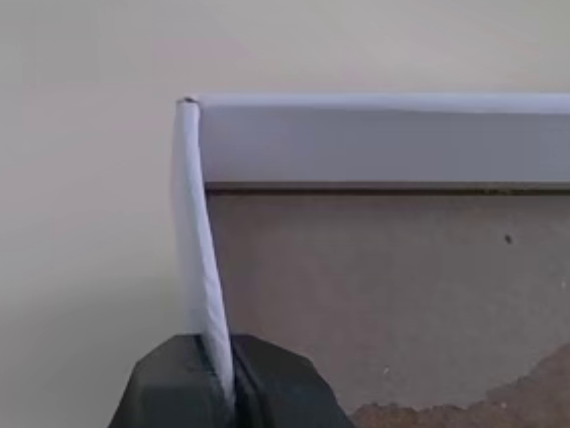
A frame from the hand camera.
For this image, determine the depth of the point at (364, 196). 0.118 m
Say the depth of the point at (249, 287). 0.106 m
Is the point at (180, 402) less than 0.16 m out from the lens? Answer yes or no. yes
